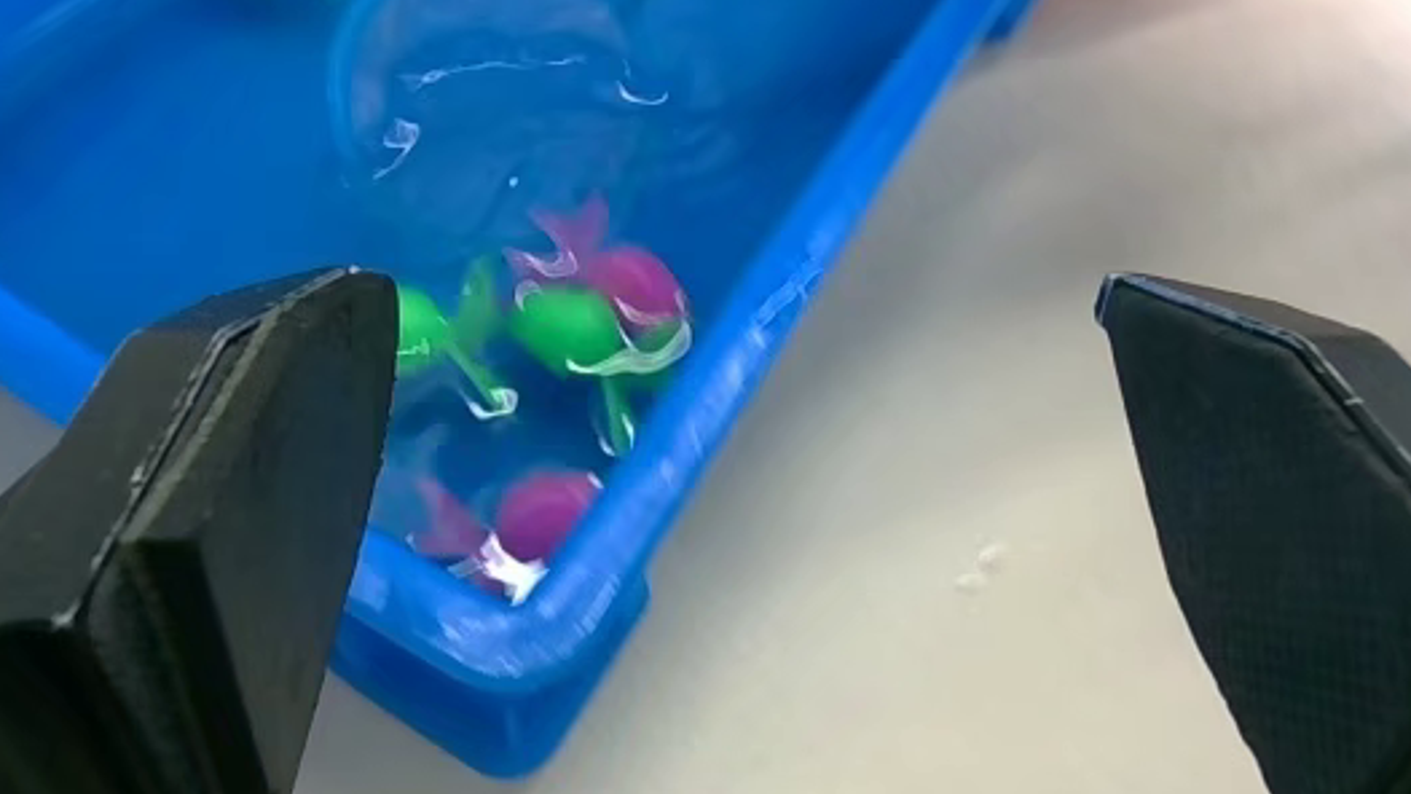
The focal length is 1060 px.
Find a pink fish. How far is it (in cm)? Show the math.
Position in the image: (621, 272)
Edges: (542, 229), (682, 292)
Size in the image = √((682 − 542)² + (292 − 229)²) = 154 px
Actual size ≈ 3.4 cm
Distance from the camera = focal length × actual size / size in the image = 1060 × 3.4 / 154 = 23.4 cm
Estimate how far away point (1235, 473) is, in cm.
7.8
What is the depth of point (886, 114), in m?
0.185
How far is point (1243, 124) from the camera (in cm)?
32.5
